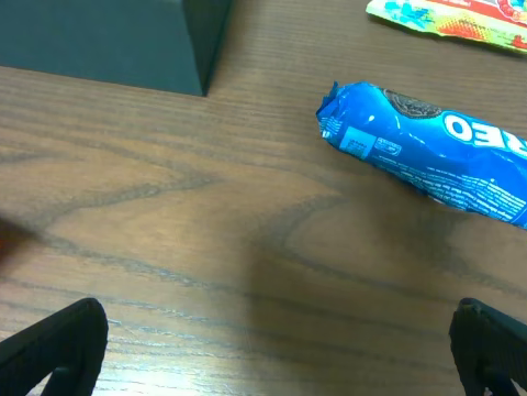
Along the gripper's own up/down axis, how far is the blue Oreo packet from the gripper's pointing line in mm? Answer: up 6 millimeters
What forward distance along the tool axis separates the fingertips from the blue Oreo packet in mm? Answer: around 110 millimeters
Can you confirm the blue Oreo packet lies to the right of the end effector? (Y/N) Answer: Y
